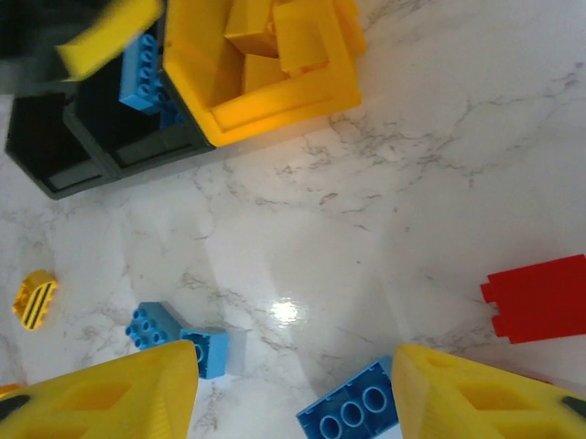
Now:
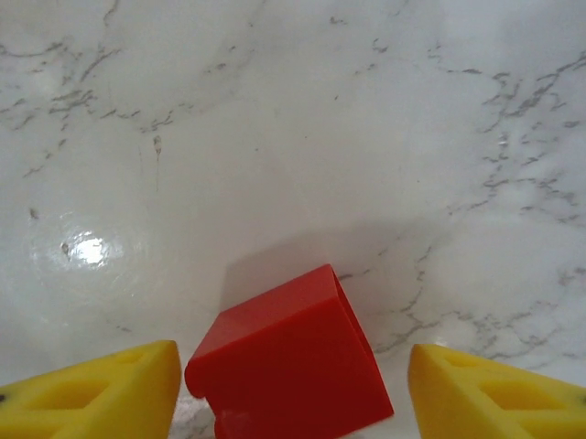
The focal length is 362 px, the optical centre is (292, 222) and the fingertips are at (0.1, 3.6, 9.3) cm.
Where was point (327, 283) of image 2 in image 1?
[581, 264]
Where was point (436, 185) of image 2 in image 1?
out of view
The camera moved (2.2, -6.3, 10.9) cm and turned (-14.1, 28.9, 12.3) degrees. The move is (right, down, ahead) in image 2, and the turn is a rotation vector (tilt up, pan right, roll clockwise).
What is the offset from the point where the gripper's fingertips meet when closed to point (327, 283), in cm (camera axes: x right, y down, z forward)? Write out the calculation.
Same point in image 1: (581, 264)
Lens distortion: small
Corrected for the turn = (581, 264) rotated by (14.1, -28.9, -12.3) degrees = (350, 141)
Shift in y = 141 - 283 = -142 px
Pixels from centre = 141 - 222 = -81 px
Depth = (focal length * move down - pixels from centre * move ahead) / shift = (362 * (-6.3) - (-81) * 10.9) / (-142) = (-2280.6 - (-882.9)) / (-142) = -1397.7 / (-142) = 9.8 cm
Right of the camera = (x - centre x) * depth / focal length = (327 - 292) * 9.8 / 362 = 0.9 cm
Down from the camera = (y - centre y) * depth / focal length = (283 - 222) * 9.8 / 362 = 1.7 cm
Offset = (right, down, depth) - fingertips = (0.9, 1.7, 9.8) - (0.1, 3.6, 9.3) = (0.8, -1.9, 0.5) cm
Between the fingers? maybe
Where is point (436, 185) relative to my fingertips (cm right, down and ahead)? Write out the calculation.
Same point in image 1: out of view, so can't triangulate
Depth ≈ 10.6 cm
Right of the camera = (x - centre x) * depth / focal length = (436 - 292) * 10.6 / 362 = 4.2 cm
Down from the camera = (y - centre y) * depth / focal length = (185 - 222) * 10.6 / 362 = -1.1 cm
Offset = (right, down, depth) - fingertips = (4.2, -1.1, 10.6) - (0.1, 3.6, 9.3) = (4.1, -4.7, 1.3) cm
Between the fingers? no
